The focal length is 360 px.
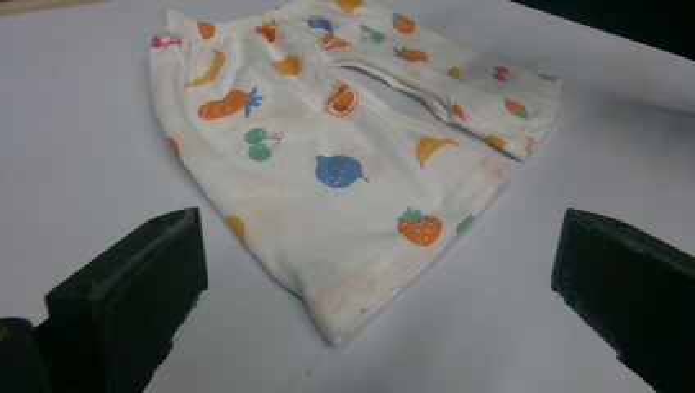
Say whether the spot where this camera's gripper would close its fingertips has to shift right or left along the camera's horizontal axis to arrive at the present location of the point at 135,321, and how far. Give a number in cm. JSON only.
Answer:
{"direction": "left", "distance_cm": 4.7}

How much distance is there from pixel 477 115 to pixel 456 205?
0.334 feet

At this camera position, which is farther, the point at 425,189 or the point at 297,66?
the point at 297,66

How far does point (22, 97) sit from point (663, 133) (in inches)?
19.20

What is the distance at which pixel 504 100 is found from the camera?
0.297 m

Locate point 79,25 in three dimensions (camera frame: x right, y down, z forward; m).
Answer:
(-0.226, -0.145, 0.299)

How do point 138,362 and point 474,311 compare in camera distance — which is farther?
point 474,311

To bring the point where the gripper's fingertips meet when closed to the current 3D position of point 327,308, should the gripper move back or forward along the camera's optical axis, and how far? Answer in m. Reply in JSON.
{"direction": "forward", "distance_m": 0.033}

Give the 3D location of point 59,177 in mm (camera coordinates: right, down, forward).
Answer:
(-148, -9, 182)

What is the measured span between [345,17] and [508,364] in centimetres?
34.8

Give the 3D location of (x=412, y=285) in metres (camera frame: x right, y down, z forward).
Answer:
(0.031, 0.042, 0.165)

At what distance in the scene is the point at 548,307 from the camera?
0.168 meters

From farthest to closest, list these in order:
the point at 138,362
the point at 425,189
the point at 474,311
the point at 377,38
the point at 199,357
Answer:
the point at 377,38, the point at 425,189, the point at 474,311, the point at 199,357, the point at 138,362

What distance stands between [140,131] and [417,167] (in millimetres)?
171

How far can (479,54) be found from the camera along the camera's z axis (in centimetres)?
36.2

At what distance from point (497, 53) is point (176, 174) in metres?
0.342

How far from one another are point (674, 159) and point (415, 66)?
219mm

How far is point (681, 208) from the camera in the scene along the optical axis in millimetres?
236

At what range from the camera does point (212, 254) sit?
0.531ft

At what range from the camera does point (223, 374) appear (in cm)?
12.8

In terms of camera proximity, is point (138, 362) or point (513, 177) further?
point (513, 177)

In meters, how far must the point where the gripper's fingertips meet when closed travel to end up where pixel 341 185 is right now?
0.091

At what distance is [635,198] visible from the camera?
0.774ft

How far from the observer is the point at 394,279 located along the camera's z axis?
0.534 ft

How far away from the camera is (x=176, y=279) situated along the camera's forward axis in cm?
7.2

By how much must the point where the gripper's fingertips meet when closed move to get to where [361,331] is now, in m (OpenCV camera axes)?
(-0.004, 0.050, 0.034)

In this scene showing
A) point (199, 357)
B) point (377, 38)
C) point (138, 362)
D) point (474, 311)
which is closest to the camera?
point (138, 362)
